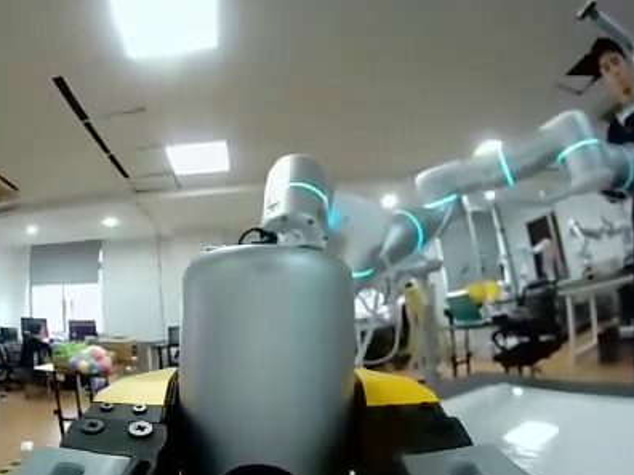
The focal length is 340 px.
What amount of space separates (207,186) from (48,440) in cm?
328.9

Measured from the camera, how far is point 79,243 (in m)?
4.233

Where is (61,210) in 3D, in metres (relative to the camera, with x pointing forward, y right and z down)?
(3.362, -3.176, -0.327)

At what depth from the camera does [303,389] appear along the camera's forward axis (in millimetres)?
78

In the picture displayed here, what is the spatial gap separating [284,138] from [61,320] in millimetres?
4135

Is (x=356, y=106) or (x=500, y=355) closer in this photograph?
(x=500, y=355)

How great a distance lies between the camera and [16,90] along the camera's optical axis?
4.921ft

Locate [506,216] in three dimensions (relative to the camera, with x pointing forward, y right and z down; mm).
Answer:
(5029, 3188, -319)

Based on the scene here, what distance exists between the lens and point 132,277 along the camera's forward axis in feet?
14.265

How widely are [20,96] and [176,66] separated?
1.244 meters

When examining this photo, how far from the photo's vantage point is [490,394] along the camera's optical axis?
57.2 centimetres

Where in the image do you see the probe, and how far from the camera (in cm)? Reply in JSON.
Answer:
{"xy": [264, 343], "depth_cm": 7.8}

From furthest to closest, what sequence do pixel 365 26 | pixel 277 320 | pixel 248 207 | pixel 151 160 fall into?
pixel 248 207 > pixel 151 160 > pixel 365 26 > pixel 277 320

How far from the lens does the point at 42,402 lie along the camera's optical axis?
2.715 m

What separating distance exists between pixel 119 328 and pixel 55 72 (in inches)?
145.44

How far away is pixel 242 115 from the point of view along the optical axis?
2709 mm

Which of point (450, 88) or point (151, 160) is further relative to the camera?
point (151, 160)

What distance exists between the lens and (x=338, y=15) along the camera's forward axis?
1.786 metres
